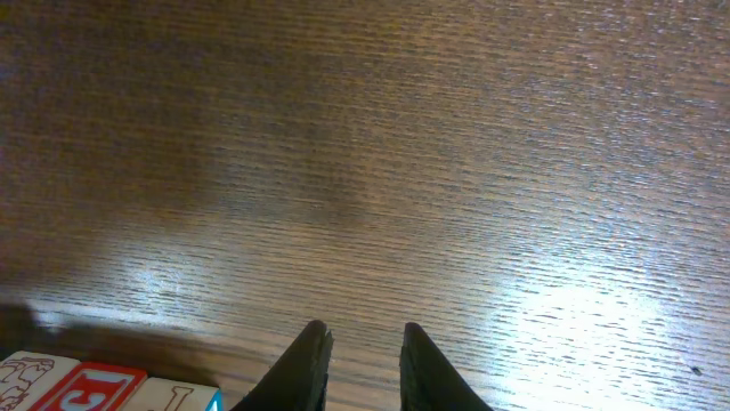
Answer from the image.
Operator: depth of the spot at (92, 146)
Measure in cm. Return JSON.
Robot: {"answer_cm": 12.3}
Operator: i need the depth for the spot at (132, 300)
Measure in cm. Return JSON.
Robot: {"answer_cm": 14.3}
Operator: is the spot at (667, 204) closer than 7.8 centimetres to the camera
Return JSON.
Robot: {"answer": false}
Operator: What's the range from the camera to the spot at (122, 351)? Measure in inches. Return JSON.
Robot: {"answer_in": 6.0}
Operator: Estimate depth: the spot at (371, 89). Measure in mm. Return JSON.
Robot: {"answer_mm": 107}
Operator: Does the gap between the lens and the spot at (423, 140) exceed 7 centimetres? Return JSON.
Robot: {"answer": true}
